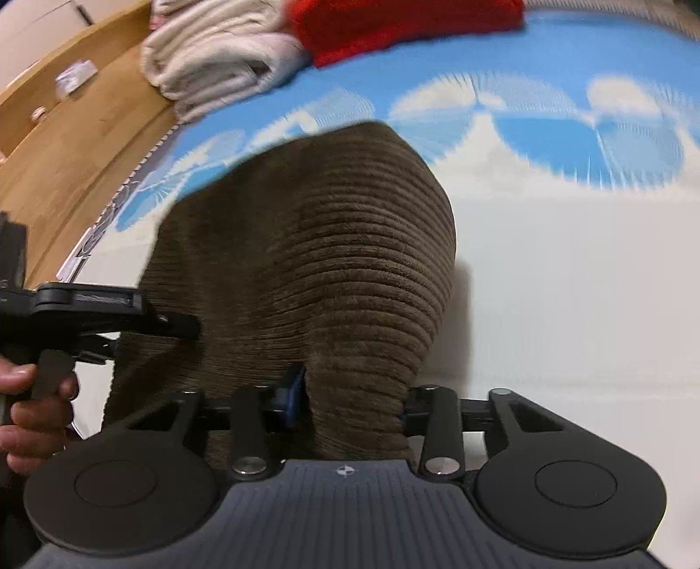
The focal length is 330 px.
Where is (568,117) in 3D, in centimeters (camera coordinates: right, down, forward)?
(28.4, -22.9, 30.5)

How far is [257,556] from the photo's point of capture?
35mm

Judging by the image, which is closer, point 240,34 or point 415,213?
point 415,213

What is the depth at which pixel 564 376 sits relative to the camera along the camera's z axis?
17.8 centimetres

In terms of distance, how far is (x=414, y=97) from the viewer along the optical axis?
45.0 cm

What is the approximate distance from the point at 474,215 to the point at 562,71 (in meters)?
0.40

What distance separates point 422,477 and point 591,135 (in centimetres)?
41.9

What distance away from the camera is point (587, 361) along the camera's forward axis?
0.572ft

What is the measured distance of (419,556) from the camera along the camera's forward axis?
0.04 m

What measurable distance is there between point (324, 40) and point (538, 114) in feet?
2.02

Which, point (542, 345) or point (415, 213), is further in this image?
point (542, 345)

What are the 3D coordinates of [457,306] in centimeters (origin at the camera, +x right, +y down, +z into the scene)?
(8.3, 0.8, 23.8)

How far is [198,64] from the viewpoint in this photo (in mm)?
722

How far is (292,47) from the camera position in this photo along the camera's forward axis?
683mm

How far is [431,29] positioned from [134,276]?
2.752 ft

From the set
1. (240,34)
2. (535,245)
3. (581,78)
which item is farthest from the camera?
(240,34)

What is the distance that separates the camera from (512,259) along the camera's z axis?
0.24 meters

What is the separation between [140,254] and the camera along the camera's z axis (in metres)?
0.52

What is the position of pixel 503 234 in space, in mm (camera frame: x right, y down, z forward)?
(134, -52, 257)

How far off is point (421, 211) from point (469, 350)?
12.9 centimetres

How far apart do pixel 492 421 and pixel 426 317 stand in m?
0.04

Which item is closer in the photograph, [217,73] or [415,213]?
[415,213]

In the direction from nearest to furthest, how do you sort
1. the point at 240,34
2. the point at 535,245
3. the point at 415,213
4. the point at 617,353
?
the point at 415,213 → the point at 617,353 → the point at 535,245 → the point at 240,34
